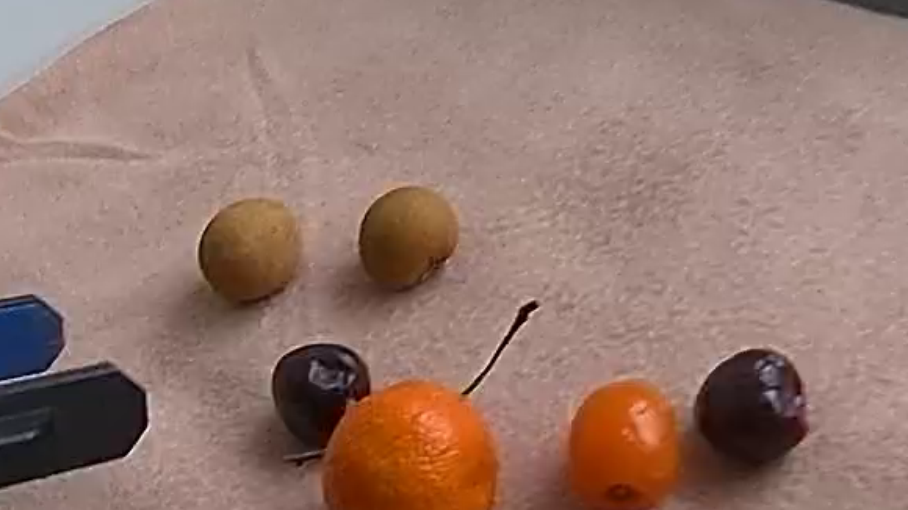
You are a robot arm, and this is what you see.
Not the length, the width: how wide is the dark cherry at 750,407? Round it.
Maybe 0.02 m.
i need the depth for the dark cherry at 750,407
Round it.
Maybe 0.19 m.
